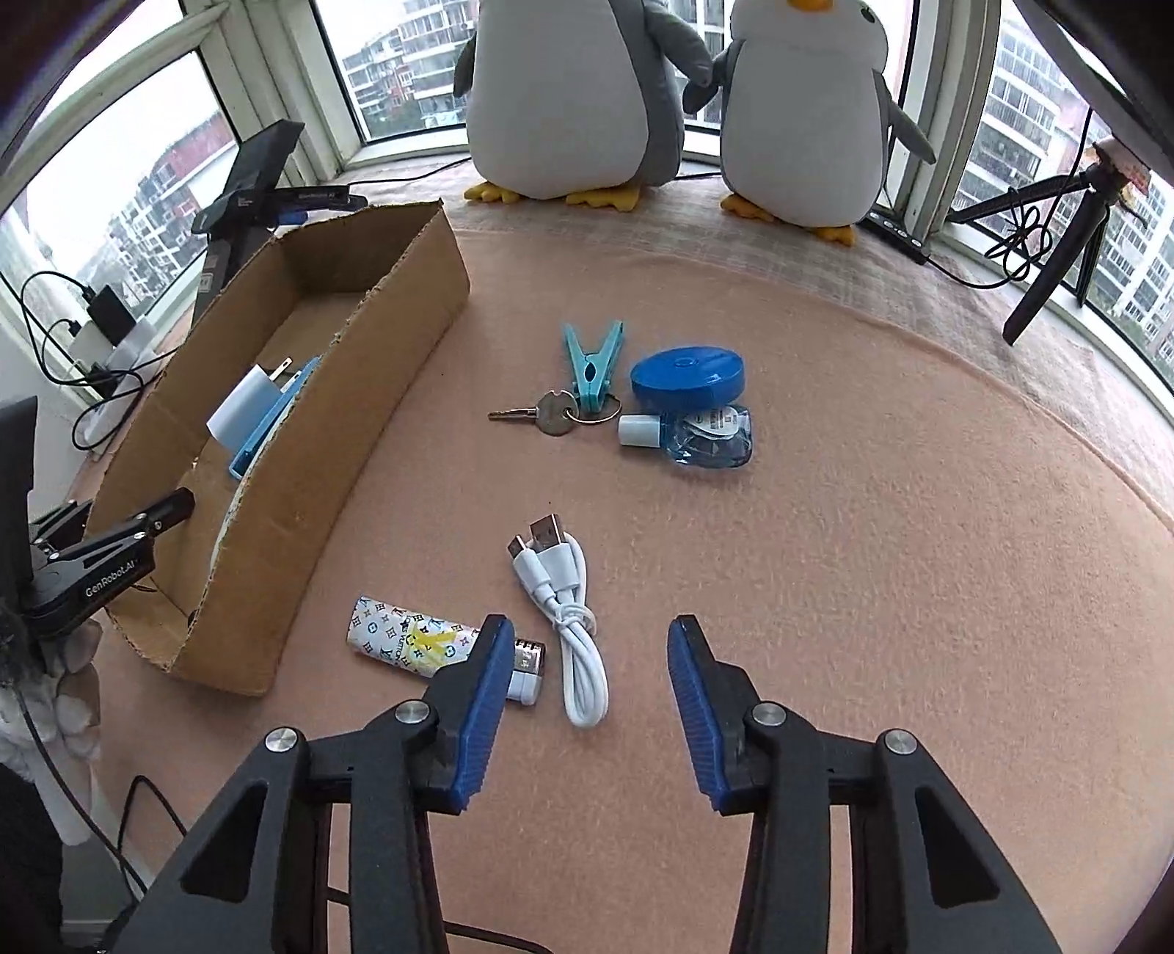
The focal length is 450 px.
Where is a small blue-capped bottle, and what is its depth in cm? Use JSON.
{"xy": [715, 439], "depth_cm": 17.2}
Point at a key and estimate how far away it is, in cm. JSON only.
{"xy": [552, 409], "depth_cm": 19.9}
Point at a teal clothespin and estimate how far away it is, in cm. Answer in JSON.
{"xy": [593, 369], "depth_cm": 20.0}
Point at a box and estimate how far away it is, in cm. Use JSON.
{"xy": [218, 617], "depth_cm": 12.0}
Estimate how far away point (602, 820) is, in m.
0.132
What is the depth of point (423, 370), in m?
0.225
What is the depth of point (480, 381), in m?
0.217
